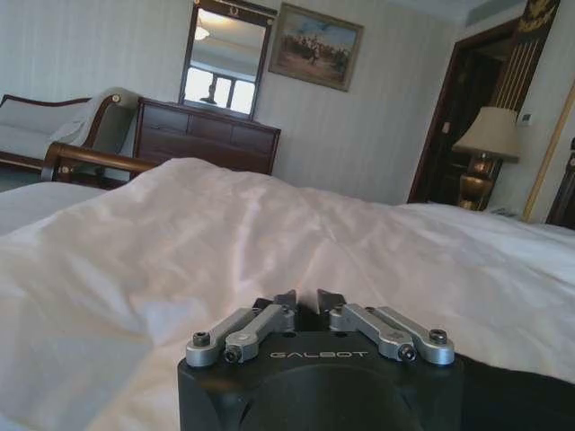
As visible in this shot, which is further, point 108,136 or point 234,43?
point 234,43

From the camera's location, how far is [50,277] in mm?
297

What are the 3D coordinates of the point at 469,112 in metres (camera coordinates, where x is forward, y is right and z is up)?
(3.498, 1.787, 1.068)

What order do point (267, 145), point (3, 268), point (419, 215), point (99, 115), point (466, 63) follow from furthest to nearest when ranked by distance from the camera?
point (466, 63) → point (267, 145) → point (99, 115) → point (419, 215) → point (3, 268)

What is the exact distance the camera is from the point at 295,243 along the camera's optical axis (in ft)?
2.136

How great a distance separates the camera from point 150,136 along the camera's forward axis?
113.47 inches

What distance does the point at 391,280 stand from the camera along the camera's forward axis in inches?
22.73

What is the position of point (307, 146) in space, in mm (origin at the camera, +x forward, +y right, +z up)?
(3592, 186, 743)

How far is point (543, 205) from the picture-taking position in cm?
221.2

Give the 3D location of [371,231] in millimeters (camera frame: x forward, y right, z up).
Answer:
(945, 219, -29)

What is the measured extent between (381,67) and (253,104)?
132.5 centimetres

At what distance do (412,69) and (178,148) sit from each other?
2.436m

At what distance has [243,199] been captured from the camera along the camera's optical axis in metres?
0.985

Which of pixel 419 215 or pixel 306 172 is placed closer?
pixel 419 215

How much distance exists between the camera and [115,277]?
0.356 m

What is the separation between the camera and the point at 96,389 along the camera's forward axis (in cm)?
23.8

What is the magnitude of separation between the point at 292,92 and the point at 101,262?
10.943 feet

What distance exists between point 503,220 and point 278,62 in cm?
271.2

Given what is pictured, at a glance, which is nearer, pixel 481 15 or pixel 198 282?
pixel 198 282

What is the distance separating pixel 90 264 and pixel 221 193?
0.700 meters

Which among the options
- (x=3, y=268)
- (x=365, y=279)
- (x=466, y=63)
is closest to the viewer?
(x=3, y=268)

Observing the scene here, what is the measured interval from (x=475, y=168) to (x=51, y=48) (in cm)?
361.1

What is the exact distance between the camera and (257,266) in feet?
1.659
